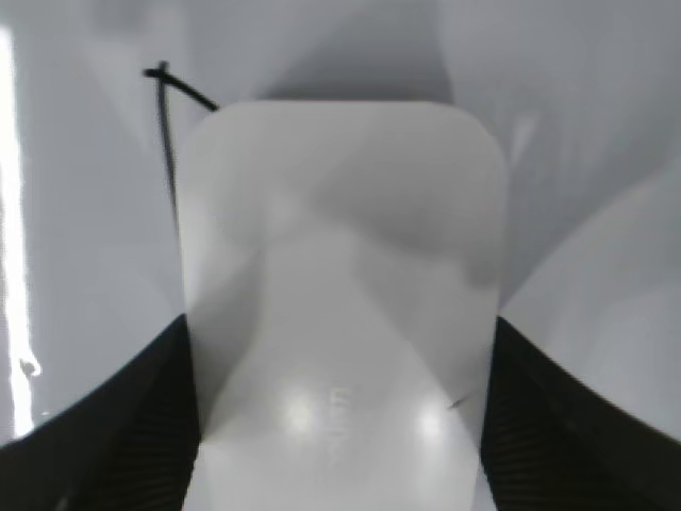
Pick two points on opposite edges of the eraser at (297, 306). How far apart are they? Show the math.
Actual size: about 5.8 cm
Endpoints: (186, 306), (497, 306)
Size in pixels = 497 - 186 = 311 px
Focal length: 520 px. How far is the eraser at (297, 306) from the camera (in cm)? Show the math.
Distance = focal length * actual size / size in pixels = 520 * 5.8 / 311 = 9.7 cm
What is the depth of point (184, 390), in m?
0.098
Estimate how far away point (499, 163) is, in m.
0.088
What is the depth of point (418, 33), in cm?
10.0
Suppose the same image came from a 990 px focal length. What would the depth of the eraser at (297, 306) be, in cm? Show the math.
Distance = focal length * actual size / size in pixels = 990 * 5.8 / 311 = 18.5 cm
